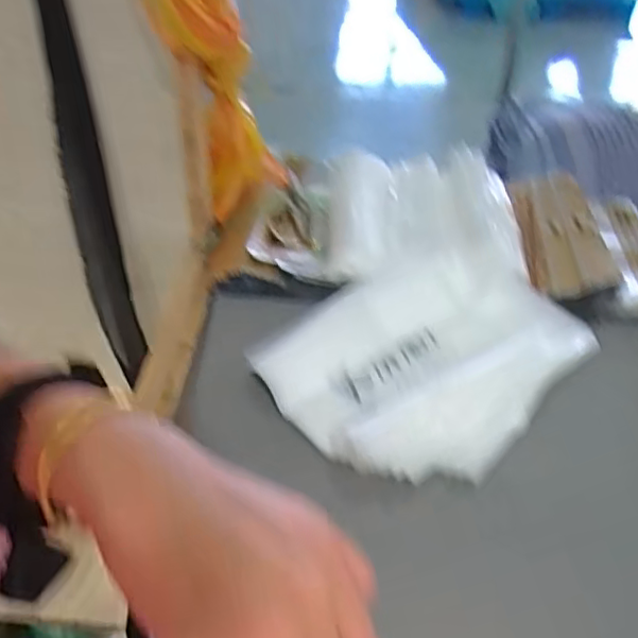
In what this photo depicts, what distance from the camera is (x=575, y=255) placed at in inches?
29.72

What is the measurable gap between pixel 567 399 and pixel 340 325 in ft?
0.735

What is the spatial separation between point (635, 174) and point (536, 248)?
1.901 feet

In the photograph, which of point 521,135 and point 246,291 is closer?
point 246,291

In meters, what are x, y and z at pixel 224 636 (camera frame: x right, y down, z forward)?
(-0.036, 0.121, 0.254)

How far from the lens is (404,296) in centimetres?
70.4

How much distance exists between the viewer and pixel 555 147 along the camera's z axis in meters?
1.291

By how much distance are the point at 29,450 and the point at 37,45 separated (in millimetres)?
530

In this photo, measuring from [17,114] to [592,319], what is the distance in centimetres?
66.8

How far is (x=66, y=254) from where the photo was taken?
0.890m

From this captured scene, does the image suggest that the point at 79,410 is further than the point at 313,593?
Yes

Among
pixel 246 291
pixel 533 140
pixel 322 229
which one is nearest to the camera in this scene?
pixel 246 291

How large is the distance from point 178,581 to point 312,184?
669mm

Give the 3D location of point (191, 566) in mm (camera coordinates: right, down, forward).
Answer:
(-50, 97, 260)

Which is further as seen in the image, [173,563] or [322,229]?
[322,229]

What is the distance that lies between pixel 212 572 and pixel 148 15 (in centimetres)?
55.4

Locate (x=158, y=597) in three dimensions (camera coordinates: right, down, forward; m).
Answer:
(-0.062, 0.108, 0.260)

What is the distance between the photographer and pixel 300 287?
72.2 cm

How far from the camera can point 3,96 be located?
0.738 m

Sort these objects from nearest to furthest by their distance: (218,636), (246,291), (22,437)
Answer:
(218,636), (22,437), (246,291)

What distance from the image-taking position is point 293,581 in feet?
0.850

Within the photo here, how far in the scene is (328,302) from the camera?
2.277ft

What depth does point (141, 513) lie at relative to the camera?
0.876 ft
